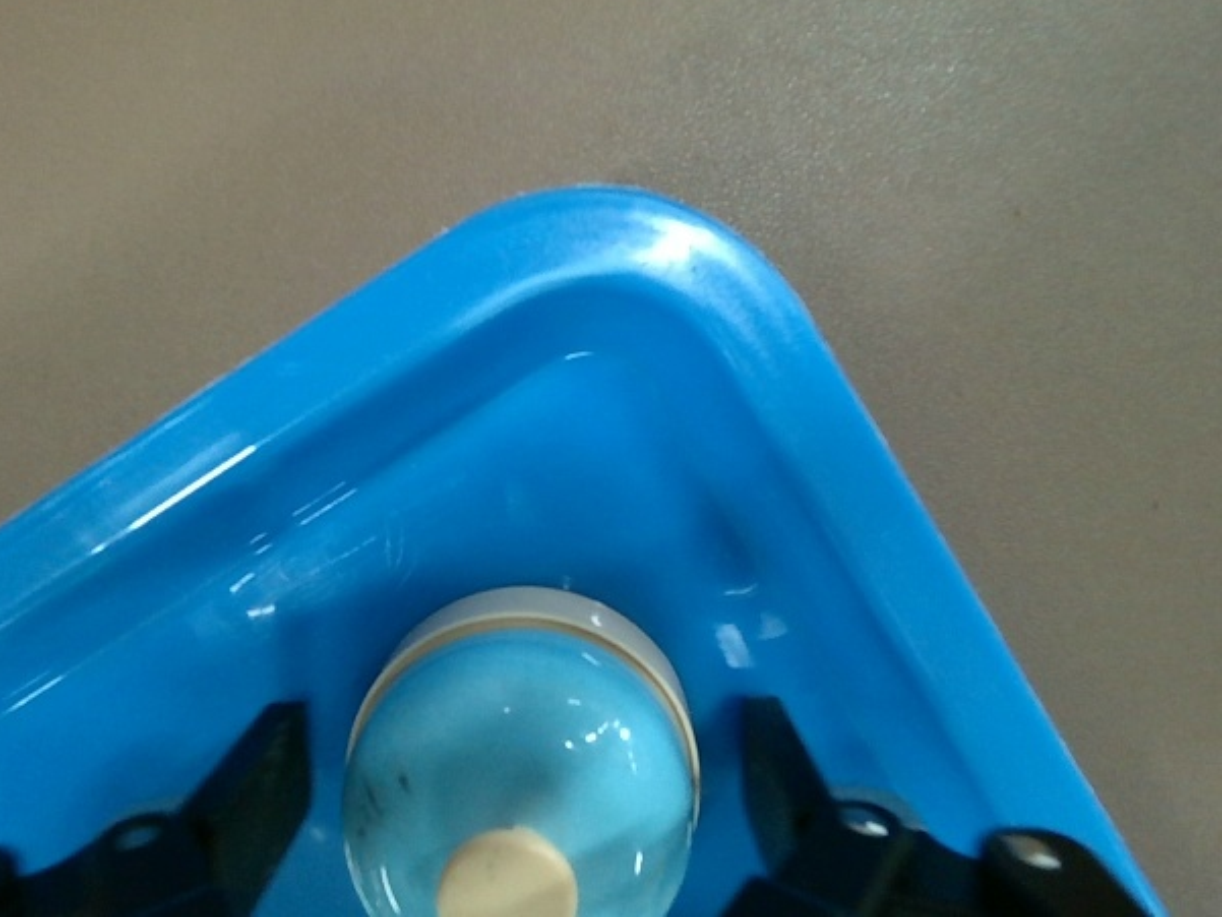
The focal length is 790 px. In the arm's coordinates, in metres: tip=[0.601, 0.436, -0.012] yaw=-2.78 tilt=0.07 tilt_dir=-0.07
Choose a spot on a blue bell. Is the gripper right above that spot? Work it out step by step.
Blue bell: at (521, 757)
Where the gripper would land: (524, 718)
Offset right in the image ≈ 0.005 m
Offset up in the image ≈ 0.015 m (measured parallel to the ground, though from here the point appears below the landing spot)
Image right, in the arm's axes = (cos(yaw), sin(yaw)) = (cos(-2.78), sin(-2.78)) = (-0.935, -0.354)
Image up, in the arm's axes = (-sin(yaw), cos(yaw)) = (0.354, -0.935)
Move = offset right × image right + offset up × image up = 0.005 × (-0.935, -0.354) + 0.015 × (0.354, -0.935) = (0.001, -0.016) m
Goal = tip + move = (0.601, 0.436) + (0.001, -0.016) = (0.602, 0.420) m
Distance to move = √(0.001² + (-0.016)²) = 0.016 m
Lined up (within 0.02 m)? 0.016 < 0.02, so yes
